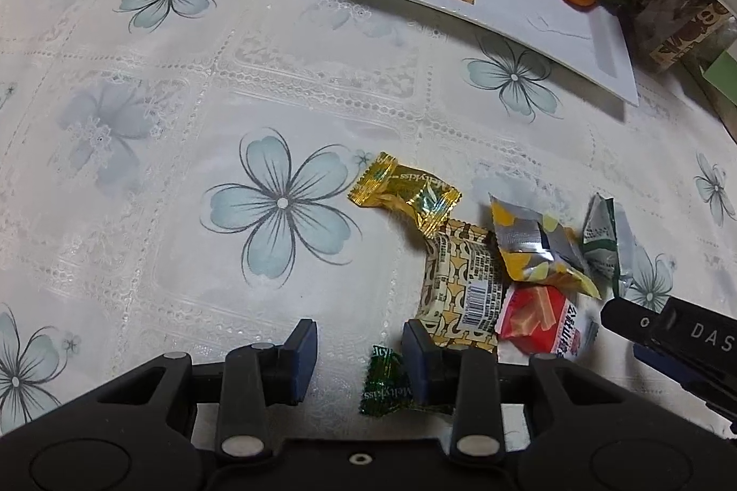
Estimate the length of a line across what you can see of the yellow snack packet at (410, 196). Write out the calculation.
Physical span ≈ 5.0 cm
Edge pixels: (362, 174), (448, 214)
Apparent span = √((448 - 362)² + (214 - 174)²) = 95 px
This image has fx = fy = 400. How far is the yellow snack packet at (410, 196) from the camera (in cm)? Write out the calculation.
Depth = focal length · physical span / apparent span = 400 · 5.0 / 95 = 21.1 cm
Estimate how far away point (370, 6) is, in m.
0.24
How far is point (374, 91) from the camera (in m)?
0.23
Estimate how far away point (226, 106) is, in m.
0.21
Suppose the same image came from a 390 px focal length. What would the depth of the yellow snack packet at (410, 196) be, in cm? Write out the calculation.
Depth = focal length · physical span / apparent span = 390 · 5.0 / 95 = 20.5 cm
